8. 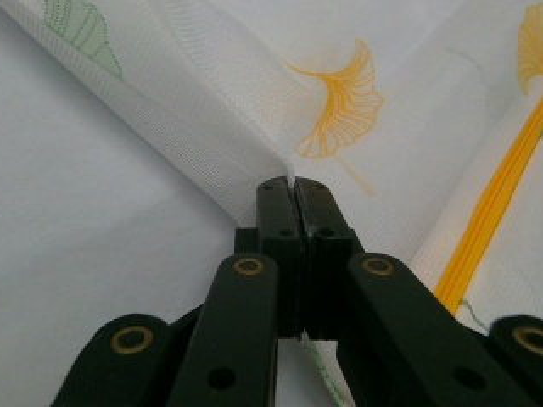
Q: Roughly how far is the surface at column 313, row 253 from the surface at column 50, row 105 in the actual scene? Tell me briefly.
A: Best guess: 0.089 metres.
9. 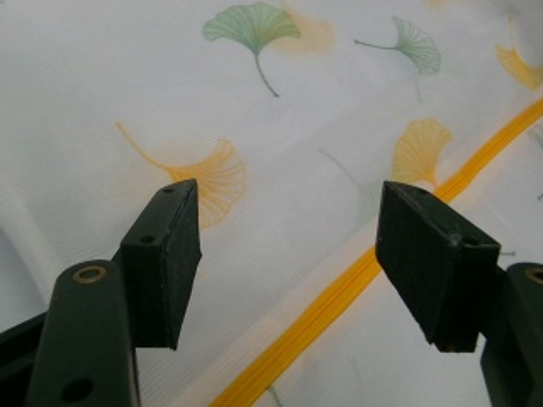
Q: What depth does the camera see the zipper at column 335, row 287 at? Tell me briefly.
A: Somewhere near 0.173 metres.
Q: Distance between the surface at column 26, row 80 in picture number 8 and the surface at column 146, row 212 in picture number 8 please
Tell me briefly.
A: About 0.054 metres apart.
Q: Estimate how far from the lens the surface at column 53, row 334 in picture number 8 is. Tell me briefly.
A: Around 0.091 metres.
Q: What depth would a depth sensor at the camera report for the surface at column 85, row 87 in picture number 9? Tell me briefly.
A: Depth: 0.162 metres.
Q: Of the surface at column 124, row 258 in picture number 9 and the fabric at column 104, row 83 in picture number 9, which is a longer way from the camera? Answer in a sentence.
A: That's the fabric at column 104, row 83 in picture number 9.
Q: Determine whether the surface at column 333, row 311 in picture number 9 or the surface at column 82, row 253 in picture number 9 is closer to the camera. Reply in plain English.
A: Should be the surface at column 82, row 253 in picture number 9.
